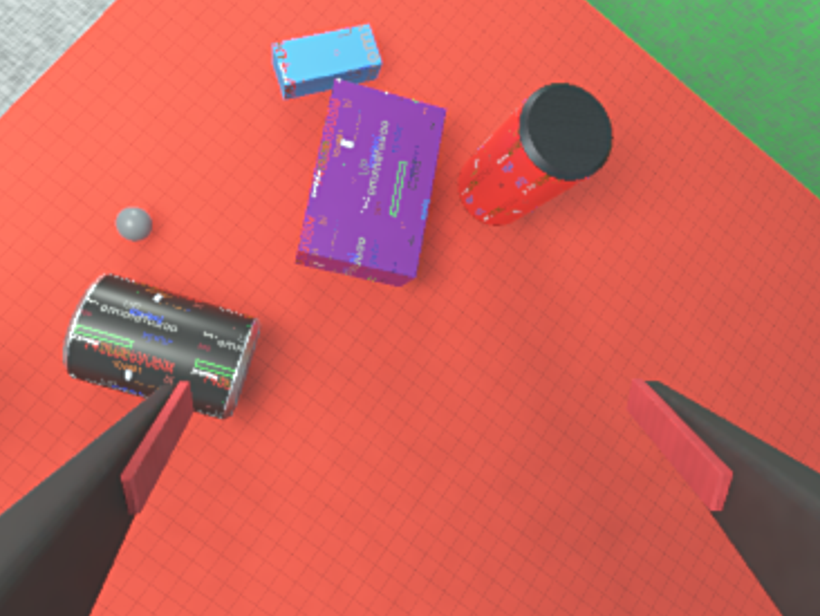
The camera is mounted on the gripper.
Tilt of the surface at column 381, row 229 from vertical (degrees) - 90 degrees
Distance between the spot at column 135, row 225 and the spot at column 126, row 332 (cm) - 9 centimeters
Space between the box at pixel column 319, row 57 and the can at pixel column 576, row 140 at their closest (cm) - 10 centimeters
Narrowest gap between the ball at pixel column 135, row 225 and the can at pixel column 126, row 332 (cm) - 3 centimeters
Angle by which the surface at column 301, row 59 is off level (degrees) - 0 degrees
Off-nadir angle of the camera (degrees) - 16 degrees
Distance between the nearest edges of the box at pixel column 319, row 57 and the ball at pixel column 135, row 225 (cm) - 14 centimeters
